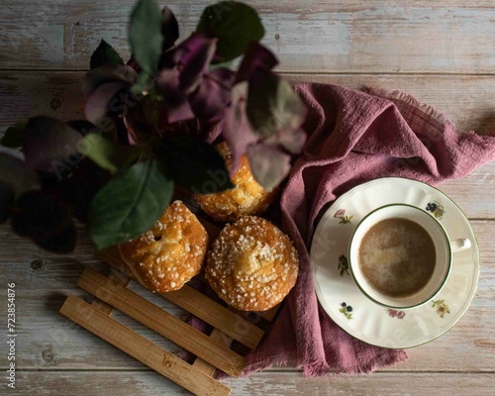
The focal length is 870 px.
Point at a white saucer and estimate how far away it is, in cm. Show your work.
Location: (351, 296)
Endpoints: (344, 195), (435, 338)
Size in the image = √((435 − 344)² + (338 − 195)²) = 169 px
Physical size ≈ 14.9 cm
Distance = focal length × physical size / size in the image = 870 × 14.9 / 169 = 76.7 cm
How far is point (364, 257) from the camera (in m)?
0.757
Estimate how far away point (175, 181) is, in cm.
61.7
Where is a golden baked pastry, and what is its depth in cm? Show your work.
Location: (251, 264)
Endpoints: (244, 216), (259, 310)
Size in the image = √((259 − 244)² + (310 − 216)²) = 95 px
Physical size ≈ 8.1 cm
Distance = focal length × physical size / size in the image = 870 × 8.1 / 95 = 74.2 cm
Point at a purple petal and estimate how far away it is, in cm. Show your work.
Location: (238, 126)
Endpoints: (233, 173), (239, 83)
Size in the image = √((239 − 233)² + (173 − 83)²) = 90 px
Physical size ≈ 5.8 cm
Distance = focal length × physical size / size in the image = 870 × 5.8 / 90 = 56.1 cm
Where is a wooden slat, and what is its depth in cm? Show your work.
Location: (201, 307)
Endpoints: (100, 251), (260, 339)
Size in the image = √((260 − 100)² + (339 − 251)²) = 183 px
Physical size ≈ 16.3 cm
Distance = focal length × physical size / size in the image = 870 × 16.3 / 183 = 77.5 cm
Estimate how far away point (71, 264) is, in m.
0.800
